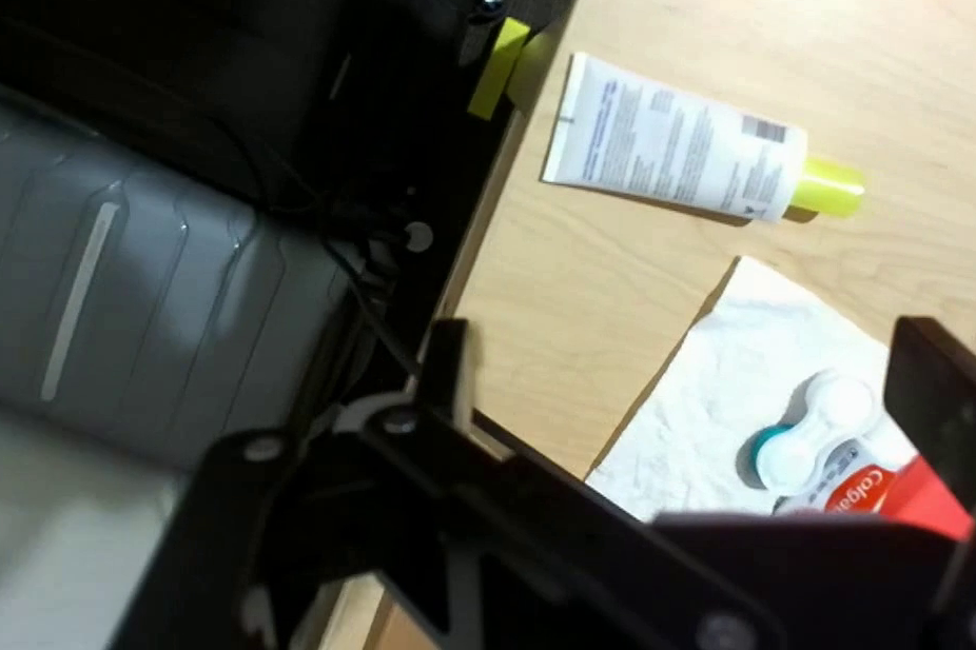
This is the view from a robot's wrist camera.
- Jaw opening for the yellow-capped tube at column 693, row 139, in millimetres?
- 44 millimetres wide.
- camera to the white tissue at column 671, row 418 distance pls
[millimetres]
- Around 353 millimetres.
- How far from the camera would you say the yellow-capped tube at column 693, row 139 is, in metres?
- Maybe 0.31 metres.
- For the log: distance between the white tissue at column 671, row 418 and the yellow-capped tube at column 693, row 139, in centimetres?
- Approximately 13 centimetres.
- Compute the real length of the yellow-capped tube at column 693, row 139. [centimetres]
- 13 centimetres, roughly.
